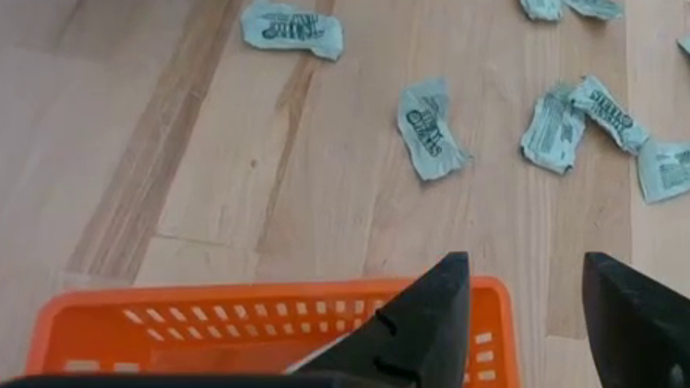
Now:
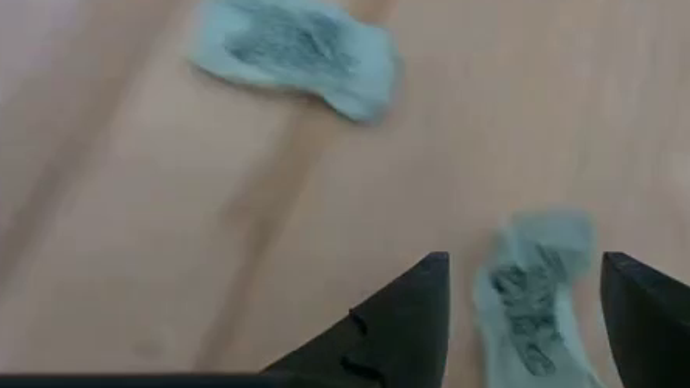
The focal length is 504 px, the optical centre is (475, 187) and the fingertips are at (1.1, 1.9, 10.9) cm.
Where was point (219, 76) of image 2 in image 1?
[260, 48]
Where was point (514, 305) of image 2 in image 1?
[418, 127]
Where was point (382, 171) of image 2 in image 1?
[345, 80]
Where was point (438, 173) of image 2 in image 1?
[372, 77]
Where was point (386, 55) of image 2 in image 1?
[338, 28]
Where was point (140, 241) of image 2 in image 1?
[240, 123]
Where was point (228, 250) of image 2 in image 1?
[280, 124]
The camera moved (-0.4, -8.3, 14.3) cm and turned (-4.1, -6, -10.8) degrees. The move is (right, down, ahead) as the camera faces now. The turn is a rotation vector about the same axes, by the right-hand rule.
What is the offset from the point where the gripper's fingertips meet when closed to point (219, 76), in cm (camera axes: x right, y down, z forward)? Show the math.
Match in image 1: (260, 48)
Lens distortion: small
Corrected for the turn = (260, 48) rotated by (4.1, 6, 10.8) degrees = (348, -19)
Shift in x = 348 - 219 = 129 px
Pixels from centre = 348 - 475 = -127 px
Depth = (focal length * move right - pixels from centre * move ahead) / shift = (504 * (-0.4) - (-127) * 14.3) / 129 = (-201.6 - (-1816.1)) / 129 = 1614.5 / 129 = 12.5 cm
Right of the camera = (x - centre x) * depth / focal length = (219 - 475) * 12.5 / 504 = -6.3 cm
Down from the camera = (y - centre y) * depth / focal length = (76 - 187) * 12.5 / 504 = -2.8 cm
From the fingertips = (right, down, depth) - fingertips = (-6.3, -2.8, 12.5) - (1.1, 1.9, 10.9) = (-7.4, -4.7, 1.6) cm
Is that point where the fingertips would close? no
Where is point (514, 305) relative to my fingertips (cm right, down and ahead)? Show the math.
Match in image 1: (418, 127)
Lens distortion: small
Corrected for the turn = (418, 127) rotated by (4.1, 6, 10.8) degrees = (486, 86)
Shift in y = 86 - 305 = -219 px
Pixels from centre = 86 - 187 = -101 px
Depth = (focal length * move down - pixels from centre * move ahead) / shift = (504 * (-8.3) - (-101) * 14.3) / (-219) = (-4183.2 - (-1444.3)) / (-219) = -2738.9 / (-219) = 12.5 cm
Right of the camera = (x - centre x) * depth / focal length = (514 - 475) * 12.5 / 504 = 1.0 cm
Down from the camera = (y - centre y) * depth / focal length = (305 - 187) * 12.5 / 504 = 2.9 cm
From the fingertips = (right, down, depth) - fingertips = (1.0, 2.9, 12.5) - (1.1, 1.9, 10.9) = (-0.1, 1.0, 1.6) cm
Is that point where the fingertips would close? maybe
